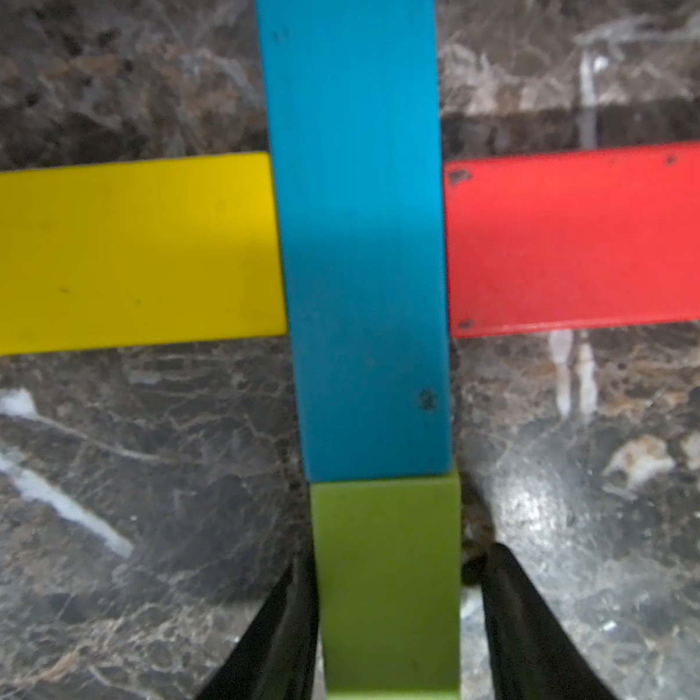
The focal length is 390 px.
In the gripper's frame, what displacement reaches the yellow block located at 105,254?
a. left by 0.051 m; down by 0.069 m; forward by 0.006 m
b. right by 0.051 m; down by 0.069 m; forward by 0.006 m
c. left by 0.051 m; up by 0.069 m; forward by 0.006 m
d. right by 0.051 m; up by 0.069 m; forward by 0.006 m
c

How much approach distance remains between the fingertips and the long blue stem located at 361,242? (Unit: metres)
0.006 m

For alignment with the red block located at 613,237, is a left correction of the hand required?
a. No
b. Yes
a

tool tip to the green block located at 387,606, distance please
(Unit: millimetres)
14 mm

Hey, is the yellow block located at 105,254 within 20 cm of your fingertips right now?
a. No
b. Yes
b

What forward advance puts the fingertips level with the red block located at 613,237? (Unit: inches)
0.3 in

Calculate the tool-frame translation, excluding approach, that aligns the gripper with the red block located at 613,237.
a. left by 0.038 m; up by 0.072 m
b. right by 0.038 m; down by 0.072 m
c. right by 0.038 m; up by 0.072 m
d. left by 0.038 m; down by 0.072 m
c

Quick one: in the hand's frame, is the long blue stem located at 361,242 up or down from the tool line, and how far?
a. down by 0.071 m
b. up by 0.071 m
b

